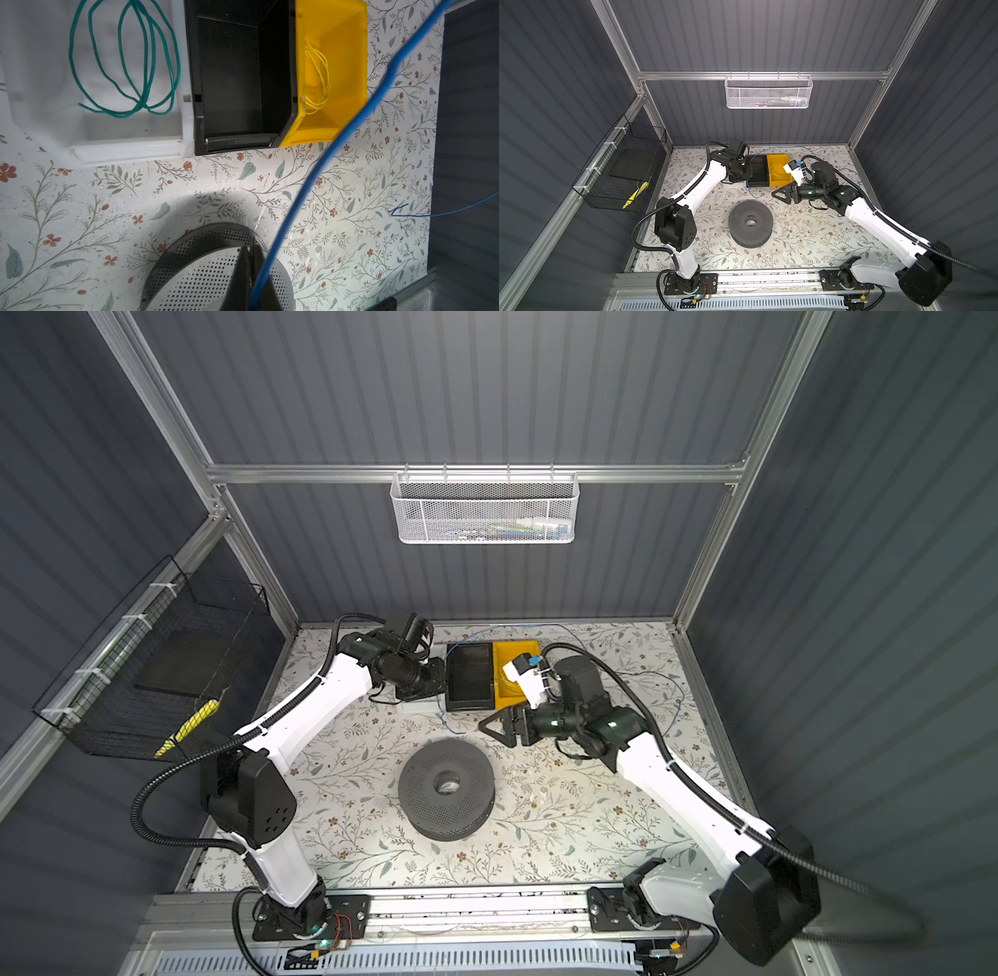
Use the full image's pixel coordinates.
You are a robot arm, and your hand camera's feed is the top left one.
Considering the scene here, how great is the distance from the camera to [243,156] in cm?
27.4

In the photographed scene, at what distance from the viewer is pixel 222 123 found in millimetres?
253

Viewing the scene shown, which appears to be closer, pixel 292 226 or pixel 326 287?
pixel 292 226

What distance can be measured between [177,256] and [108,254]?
0.084 m

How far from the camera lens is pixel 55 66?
0.154 m

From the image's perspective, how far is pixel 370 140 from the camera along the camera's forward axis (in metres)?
0.381

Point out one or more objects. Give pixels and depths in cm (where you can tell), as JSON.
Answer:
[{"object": "black bin", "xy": [194, 68], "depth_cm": 16.3}, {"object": "blue wire", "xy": [325, 161]}]

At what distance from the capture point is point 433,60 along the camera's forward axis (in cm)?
44.6

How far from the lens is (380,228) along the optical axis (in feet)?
1.380

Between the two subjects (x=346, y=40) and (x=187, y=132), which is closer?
(x=187, y=132)

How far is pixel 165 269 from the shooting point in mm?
217

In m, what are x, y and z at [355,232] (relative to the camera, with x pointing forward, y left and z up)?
(0.388, -0.236, -0.160)

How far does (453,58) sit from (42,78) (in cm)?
83.9

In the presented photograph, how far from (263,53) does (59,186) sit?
294mm

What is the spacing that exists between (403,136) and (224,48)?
45.6 cm

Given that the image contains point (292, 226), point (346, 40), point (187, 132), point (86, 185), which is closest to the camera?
point (187, 132)

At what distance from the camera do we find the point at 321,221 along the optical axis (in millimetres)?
346

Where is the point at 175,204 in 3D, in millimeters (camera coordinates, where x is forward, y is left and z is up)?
(242, 102, -63)
